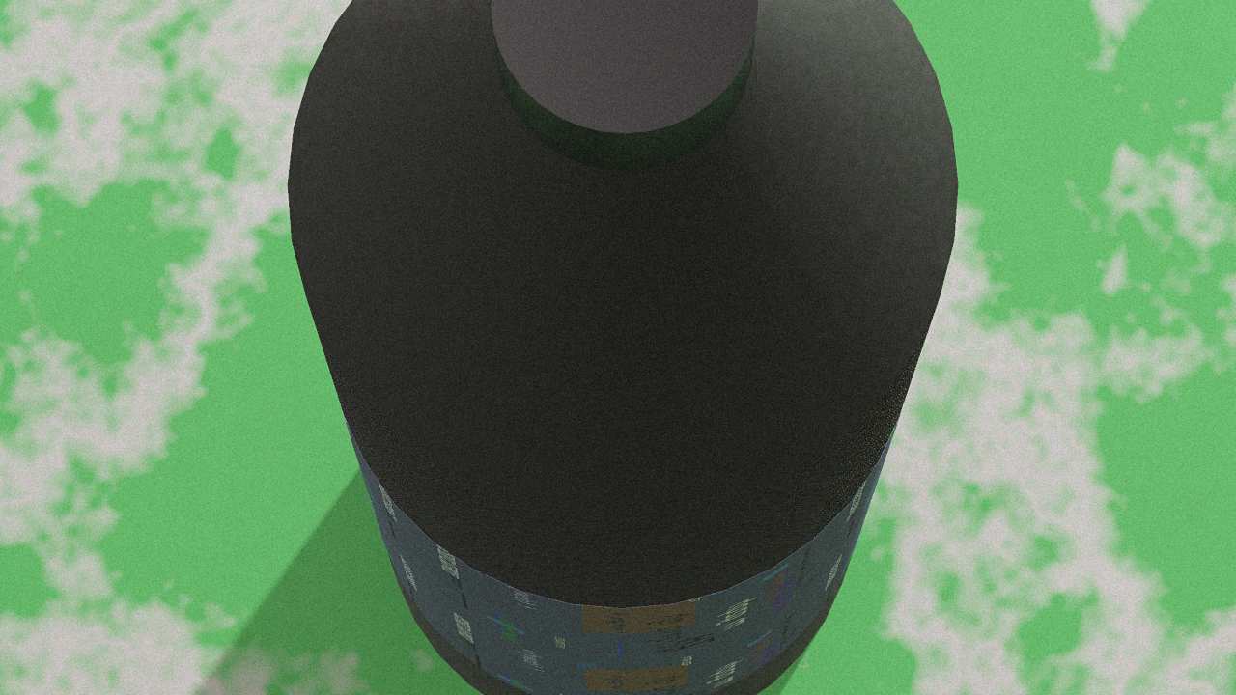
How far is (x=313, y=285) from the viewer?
0.528m

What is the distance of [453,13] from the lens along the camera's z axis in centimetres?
50.0

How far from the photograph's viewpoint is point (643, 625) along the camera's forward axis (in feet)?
2.028

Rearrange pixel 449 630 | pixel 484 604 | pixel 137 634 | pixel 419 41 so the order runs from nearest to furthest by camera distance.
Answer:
pixel 419 41, pixel 484 604, pixel 449 630, pixel 137 634

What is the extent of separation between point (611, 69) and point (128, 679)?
12.78 inches

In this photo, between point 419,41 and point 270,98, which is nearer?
point 419,41

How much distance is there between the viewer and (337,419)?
764 mm

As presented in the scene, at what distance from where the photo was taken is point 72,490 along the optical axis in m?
0.761

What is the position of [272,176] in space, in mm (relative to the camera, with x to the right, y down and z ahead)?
(-66, -33, 775)

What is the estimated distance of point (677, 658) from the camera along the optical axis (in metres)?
0.657

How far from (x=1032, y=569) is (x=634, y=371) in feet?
0.883

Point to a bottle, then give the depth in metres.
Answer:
[622,316], 0.495 metres

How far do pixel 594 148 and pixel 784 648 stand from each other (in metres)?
0.263

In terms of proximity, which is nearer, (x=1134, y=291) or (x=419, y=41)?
(x=419, y=41)

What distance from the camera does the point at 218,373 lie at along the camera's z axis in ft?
2.514

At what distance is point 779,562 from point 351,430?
6.7cm

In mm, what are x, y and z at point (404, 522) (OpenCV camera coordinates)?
(-32, 26, 613)

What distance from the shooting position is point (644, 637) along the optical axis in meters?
0.630
